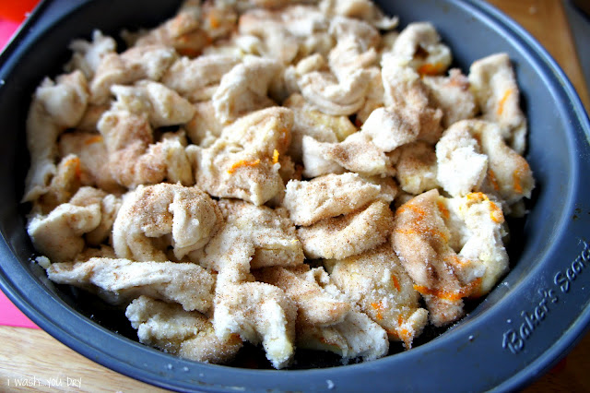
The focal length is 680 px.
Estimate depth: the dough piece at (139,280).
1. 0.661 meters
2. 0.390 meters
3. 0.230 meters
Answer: 3. 0.230 meters
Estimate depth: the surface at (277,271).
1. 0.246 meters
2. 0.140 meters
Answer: 1. 0.246 meters
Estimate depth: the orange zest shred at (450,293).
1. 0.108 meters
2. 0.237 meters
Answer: 2. 0.237 meters
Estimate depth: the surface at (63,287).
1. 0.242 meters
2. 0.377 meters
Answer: 1. 0.242 meters
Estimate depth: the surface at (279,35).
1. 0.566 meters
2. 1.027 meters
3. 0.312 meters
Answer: 3. 0.312 meters
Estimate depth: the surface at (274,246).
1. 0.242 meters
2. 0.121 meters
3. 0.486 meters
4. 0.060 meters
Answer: 1. 0.242 meters
